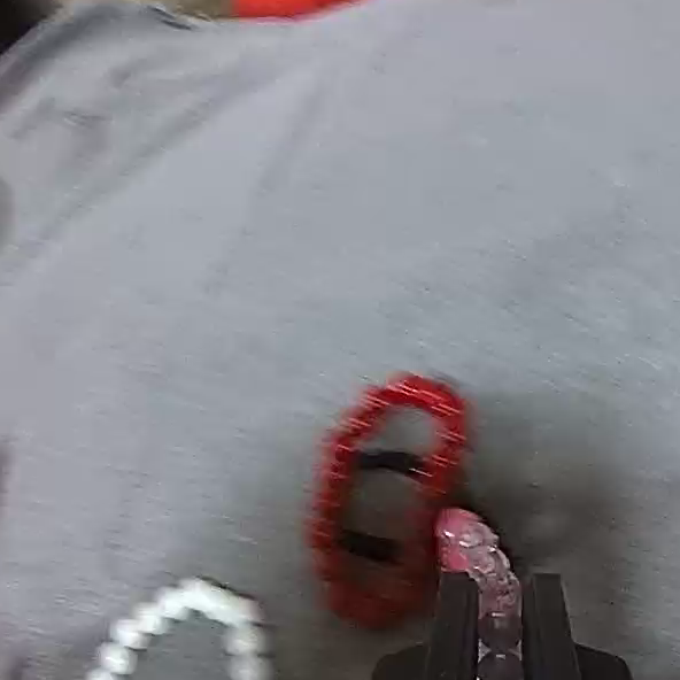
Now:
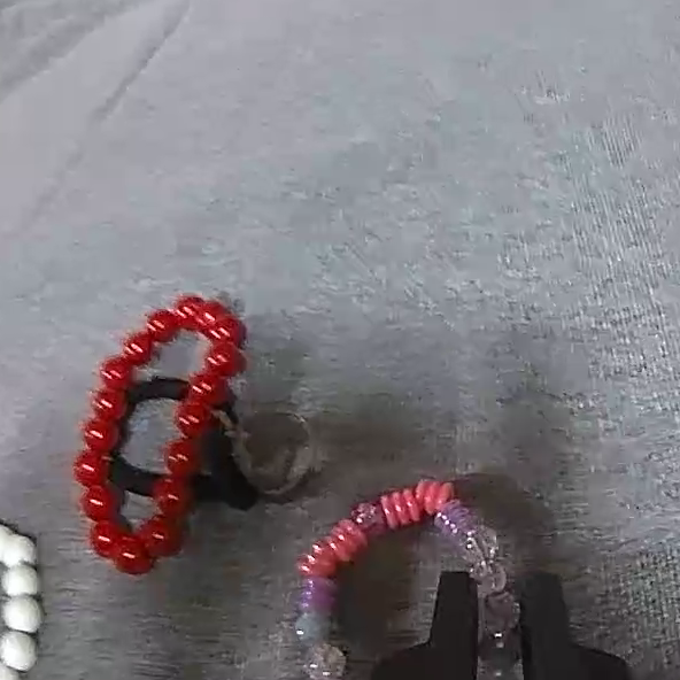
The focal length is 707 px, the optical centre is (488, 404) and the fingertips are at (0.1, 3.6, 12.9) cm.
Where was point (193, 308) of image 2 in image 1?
[415, 387]
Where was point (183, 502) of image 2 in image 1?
[427, 568]
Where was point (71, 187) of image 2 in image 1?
[250, 263]
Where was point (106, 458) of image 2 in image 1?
[339, 526]
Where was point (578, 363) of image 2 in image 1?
out of view
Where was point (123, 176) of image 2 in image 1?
[307, 254]
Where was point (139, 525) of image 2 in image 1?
[381, 589]
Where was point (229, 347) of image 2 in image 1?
[458, 424]
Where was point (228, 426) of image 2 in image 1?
[464, 498]
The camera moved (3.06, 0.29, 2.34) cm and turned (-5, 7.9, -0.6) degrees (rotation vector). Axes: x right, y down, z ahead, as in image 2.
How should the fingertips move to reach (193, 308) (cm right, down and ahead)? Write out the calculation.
In image 1: (415, 387)
Lens distortion: too large to triangulate
Estimated depth ≈ 18.0 cm
Right of the camera ≈ -8.1 cm
Down from the camera ≈ -2.6 cm
Offset = (right, down, depth) - fingertips = (-8.1, -2.6, 18.0) - (0.1, 3.6, 12.9) = (-8.2, -6.2, 5.1) cm
Between the fingers? no
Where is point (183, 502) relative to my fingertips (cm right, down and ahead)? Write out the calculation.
In image 1: (427, 568)
Lens distortion: too large to triangulate
Estimated depth ≈ 15.0 cm
Right of the camera ≈ -7.0 cm
Down from the camera ≈ 2.3 cm
Offset = (right, down, depth) - fingertips = (-7.0, 2.3, 15.0) - (0.1, 3.6, 12.9) = (-7.1, -1.3, 2.1) cm
Between the fingers? no
